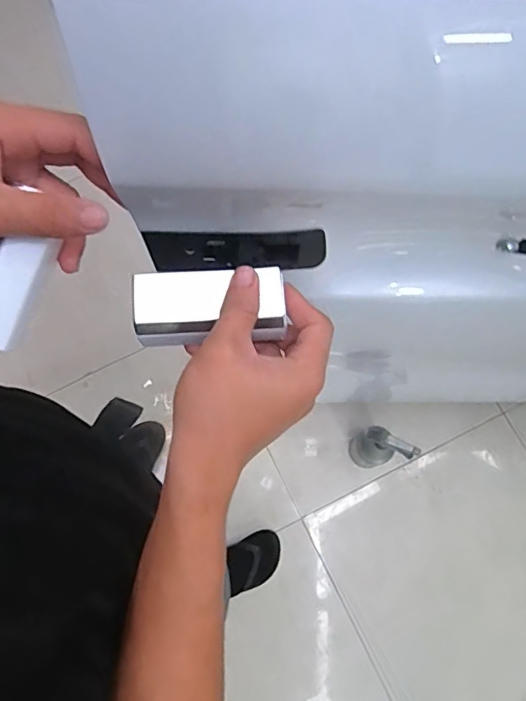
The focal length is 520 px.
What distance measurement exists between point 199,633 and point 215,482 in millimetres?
84

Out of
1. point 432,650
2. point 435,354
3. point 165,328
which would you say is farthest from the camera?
point 432,650

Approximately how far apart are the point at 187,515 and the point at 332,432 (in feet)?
3.60

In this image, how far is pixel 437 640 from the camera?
1.20 meters

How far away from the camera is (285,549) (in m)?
1.27

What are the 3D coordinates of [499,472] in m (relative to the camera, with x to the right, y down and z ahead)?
(0.593, 0.305, 1.300)

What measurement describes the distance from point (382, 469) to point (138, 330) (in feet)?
3.58

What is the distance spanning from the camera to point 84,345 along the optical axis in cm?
147.4

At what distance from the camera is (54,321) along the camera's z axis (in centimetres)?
144.2

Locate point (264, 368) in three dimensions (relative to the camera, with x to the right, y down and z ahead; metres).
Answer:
(0.001, 0.011, 0.306)

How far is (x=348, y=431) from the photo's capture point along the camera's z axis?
1.35 meters

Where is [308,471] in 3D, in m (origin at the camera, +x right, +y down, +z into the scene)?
(0.115, 0.310, 1.326)

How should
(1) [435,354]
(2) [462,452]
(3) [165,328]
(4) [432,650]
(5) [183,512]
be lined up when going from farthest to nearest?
(2) [462,452]
(4) [432,650]
(1) [435,354]
(3) [165,328]
(5) [183,512]

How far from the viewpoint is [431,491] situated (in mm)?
1345

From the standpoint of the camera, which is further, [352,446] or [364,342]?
[352,446]

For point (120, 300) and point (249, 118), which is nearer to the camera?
point (249, 118)

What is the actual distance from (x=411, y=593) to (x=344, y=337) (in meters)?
0.68

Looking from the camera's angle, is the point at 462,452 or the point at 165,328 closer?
the point at 165,328

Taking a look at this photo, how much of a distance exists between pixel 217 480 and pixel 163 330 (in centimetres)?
10.6

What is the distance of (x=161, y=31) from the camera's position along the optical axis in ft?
0.83

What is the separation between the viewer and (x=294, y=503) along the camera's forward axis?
130.0 centimetres

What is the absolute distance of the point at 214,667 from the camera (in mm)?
294

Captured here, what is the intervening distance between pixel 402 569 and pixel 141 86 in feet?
4.29
